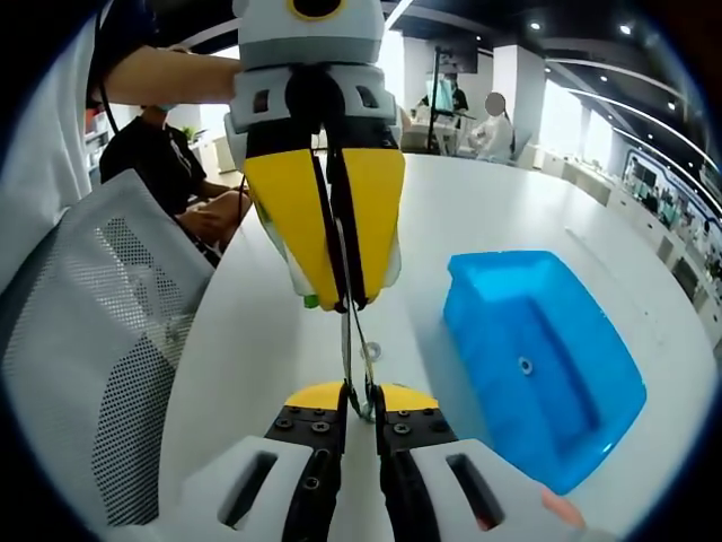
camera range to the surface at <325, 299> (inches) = 2.4
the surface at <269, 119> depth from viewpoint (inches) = 2.8
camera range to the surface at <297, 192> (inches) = 2.5
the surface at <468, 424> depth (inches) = 4.7
